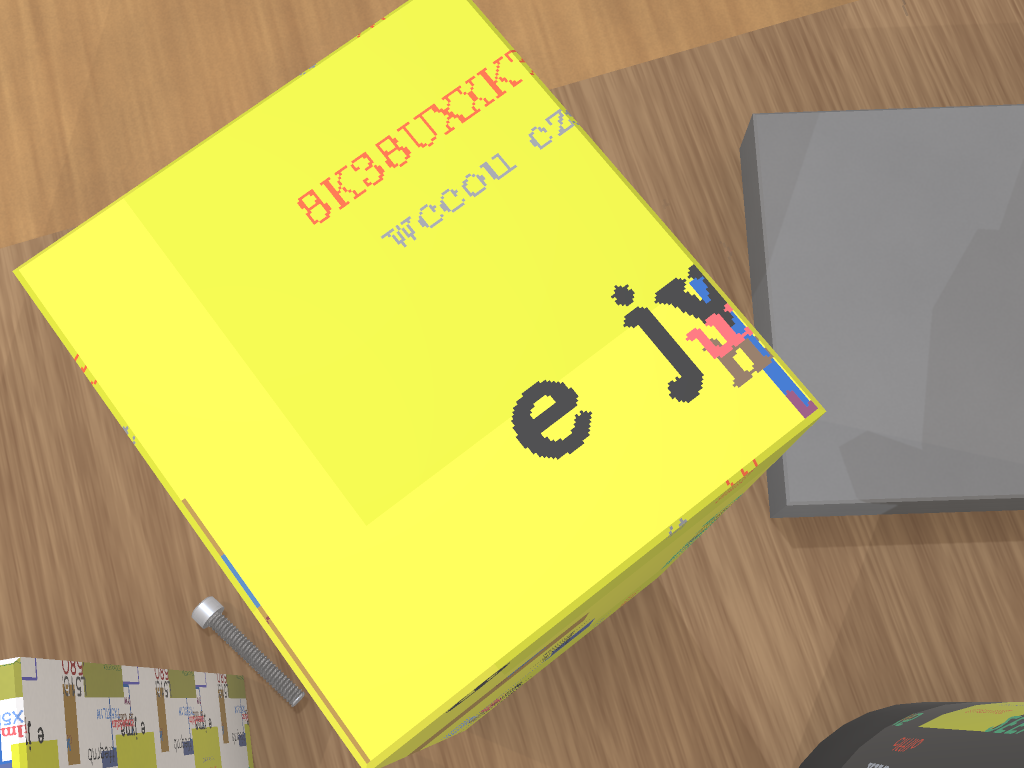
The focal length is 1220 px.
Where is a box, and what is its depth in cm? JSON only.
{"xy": [419, 372], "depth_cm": 14.3}
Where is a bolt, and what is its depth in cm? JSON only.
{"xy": [245, 648], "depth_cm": 32.5}
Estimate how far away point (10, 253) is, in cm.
36.1
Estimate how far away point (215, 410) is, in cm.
14.2
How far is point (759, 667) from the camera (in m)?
0.327
